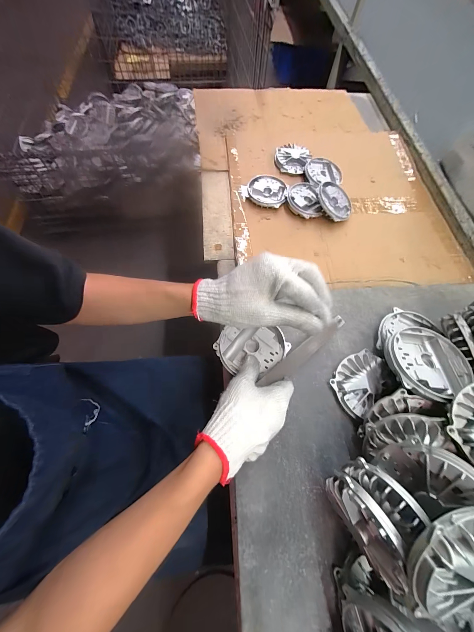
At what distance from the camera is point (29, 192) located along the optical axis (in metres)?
1.19

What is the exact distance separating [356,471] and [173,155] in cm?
150.4

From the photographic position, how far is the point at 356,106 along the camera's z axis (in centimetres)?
85.9

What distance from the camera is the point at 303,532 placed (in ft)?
1.02

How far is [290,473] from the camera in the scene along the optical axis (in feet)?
1.10

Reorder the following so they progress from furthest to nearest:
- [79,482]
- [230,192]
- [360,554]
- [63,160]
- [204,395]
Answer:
1. [63,160]
2. [230,192]
3. [204,395]
4. [79,482]
5. [360,554]

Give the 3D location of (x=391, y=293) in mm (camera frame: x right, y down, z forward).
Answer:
(307, -44, 470)

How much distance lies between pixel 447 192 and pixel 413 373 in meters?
0.67

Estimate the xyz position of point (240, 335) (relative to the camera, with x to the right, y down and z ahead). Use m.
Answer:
(0.005, 0.032, 0.396)

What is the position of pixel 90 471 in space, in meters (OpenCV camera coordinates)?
(-0.221, 0.234, 0.357)

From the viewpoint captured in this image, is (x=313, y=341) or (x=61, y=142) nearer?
(x=313, y=341)

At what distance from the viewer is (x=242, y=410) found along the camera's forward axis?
0.28m

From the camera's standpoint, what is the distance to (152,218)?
139.1 centimetres

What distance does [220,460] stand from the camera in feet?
0.83

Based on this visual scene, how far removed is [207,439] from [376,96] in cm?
128.2

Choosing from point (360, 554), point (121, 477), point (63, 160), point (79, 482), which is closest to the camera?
point (360, 554)

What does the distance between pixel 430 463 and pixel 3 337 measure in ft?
1.85

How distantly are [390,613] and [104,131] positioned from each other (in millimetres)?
1853

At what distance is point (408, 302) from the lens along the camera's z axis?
459 mm

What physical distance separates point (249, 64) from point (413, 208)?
1161mm

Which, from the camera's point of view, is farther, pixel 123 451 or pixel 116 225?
pixel 116 225

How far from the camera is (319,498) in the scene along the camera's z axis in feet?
1.06

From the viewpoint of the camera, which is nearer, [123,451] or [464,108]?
[123,451]
